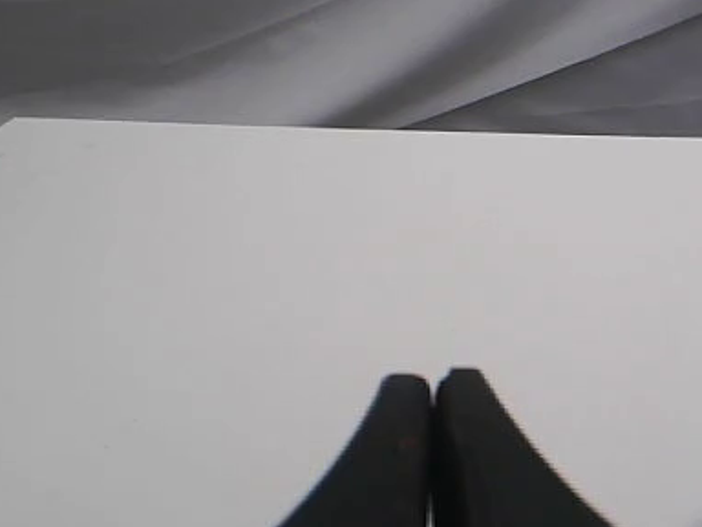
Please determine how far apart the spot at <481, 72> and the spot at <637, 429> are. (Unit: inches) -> 32.4 in.
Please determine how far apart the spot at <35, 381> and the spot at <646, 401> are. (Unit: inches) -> 11.5 in.
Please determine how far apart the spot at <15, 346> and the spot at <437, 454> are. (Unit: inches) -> 16.9 in.
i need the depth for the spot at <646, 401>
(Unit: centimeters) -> 39.5 cm.
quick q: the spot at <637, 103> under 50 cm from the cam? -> No.
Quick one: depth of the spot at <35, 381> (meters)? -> 0.461 m.
